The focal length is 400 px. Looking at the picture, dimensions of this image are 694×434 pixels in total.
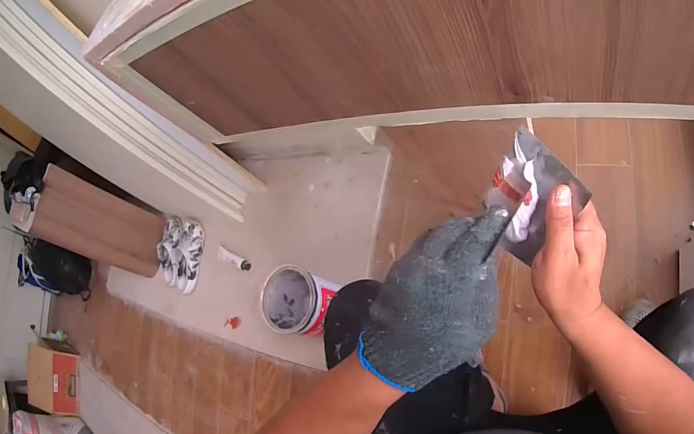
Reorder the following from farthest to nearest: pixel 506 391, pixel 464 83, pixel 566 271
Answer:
pixel 506 391 → pixel 464 83 → pixel 566 271

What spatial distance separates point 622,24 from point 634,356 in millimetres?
283

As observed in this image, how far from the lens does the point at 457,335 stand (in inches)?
10.62

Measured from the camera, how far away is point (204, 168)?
1.182 meters

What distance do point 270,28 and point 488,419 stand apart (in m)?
0.489

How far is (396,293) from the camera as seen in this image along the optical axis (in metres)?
0.296

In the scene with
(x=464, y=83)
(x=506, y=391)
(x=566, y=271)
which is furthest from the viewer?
(x=506, y=391)

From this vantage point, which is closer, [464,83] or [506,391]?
[464,83]

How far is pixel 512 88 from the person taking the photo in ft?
1.023

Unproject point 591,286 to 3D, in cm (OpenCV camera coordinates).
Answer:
(19.8, 5.9, 27.6)

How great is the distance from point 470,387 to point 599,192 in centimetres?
62.3

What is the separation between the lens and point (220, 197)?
131.0 centimetres

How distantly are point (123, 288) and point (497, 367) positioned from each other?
164.7 cm

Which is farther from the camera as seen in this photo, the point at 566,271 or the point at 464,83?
the point at 464,83

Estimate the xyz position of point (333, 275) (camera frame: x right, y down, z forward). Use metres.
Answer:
(-0.043, 0.168, 1.151)

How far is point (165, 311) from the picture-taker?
142.3cm

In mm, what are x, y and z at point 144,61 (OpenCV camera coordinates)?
(-244, -169, 385)

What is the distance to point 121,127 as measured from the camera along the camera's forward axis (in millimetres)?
937

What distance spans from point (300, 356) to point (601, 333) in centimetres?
93.5

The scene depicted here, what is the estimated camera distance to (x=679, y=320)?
30.7 centimetres

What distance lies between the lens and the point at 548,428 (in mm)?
378

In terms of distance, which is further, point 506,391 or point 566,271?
point 506,391

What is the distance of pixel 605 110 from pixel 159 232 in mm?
1587
